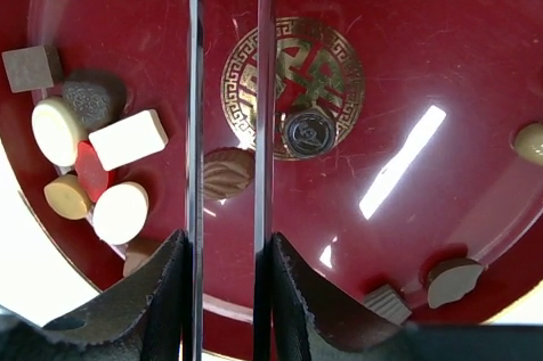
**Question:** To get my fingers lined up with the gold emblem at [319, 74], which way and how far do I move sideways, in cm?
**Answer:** 4.2 cm right.

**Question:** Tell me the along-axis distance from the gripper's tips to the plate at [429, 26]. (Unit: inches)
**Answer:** Approx. 4.1 in.

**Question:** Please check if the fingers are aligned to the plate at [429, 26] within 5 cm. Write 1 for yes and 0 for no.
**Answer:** 0

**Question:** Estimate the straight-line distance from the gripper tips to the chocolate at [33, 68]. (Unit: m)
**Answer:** Approx. 0.142 m.

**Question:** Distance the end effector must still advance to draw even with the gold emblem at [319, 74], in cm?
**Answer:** Approx. 9.9 cm.

